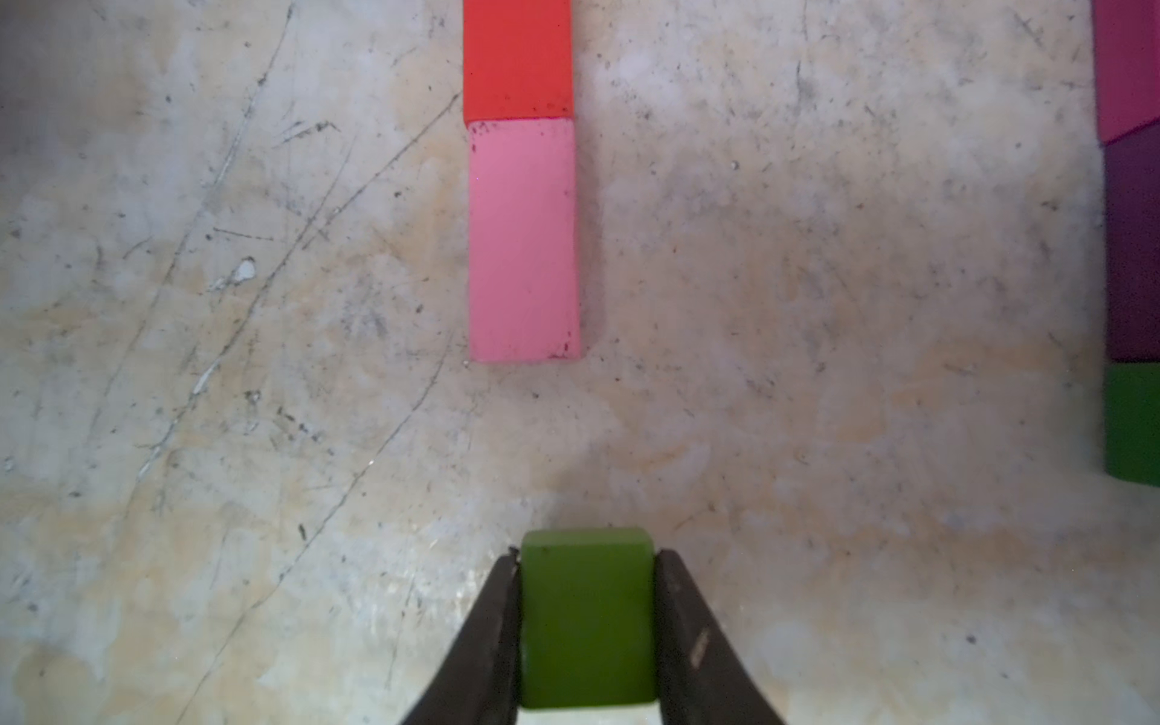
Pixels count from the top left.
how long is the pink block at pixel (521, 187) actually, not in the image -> 0.060 m
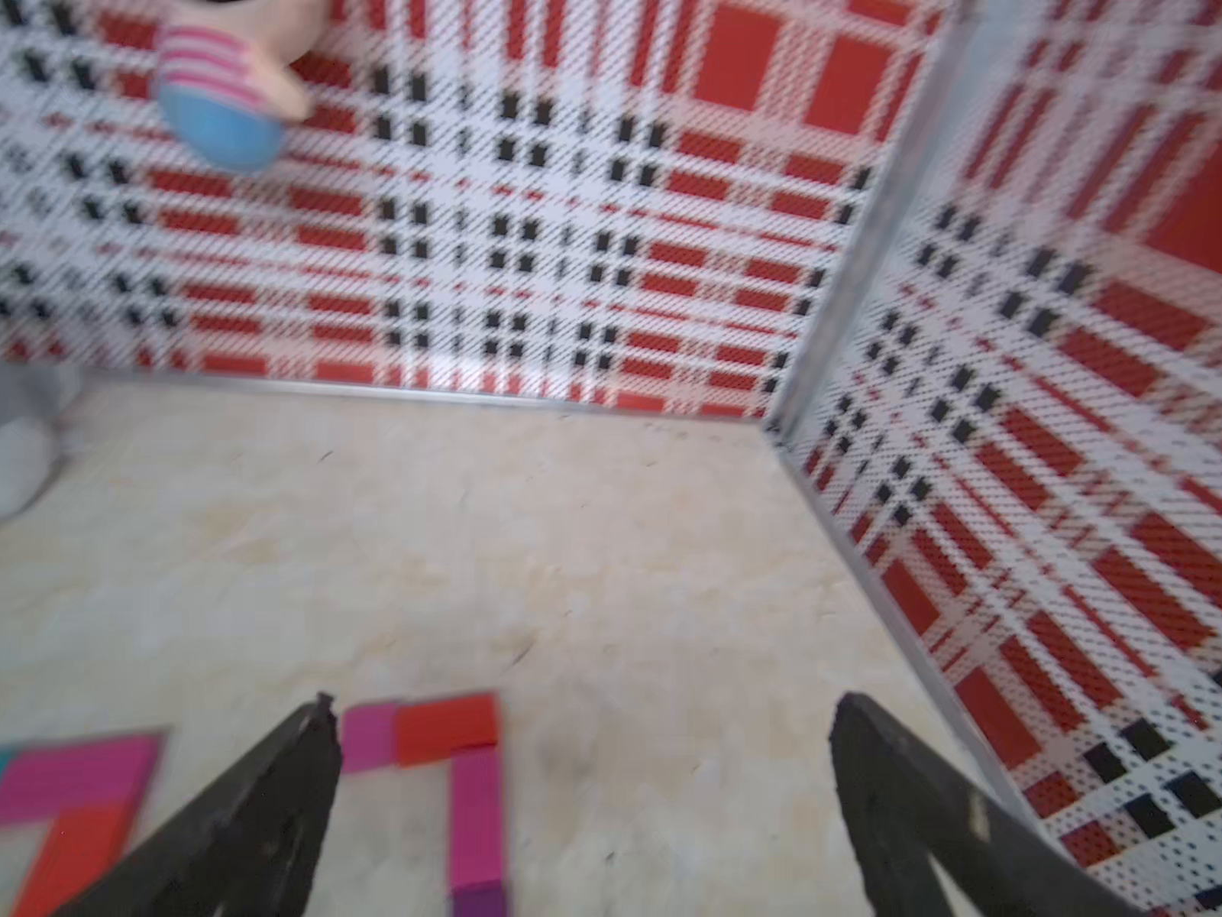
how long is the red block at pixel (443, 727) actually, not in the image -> 0.061 m
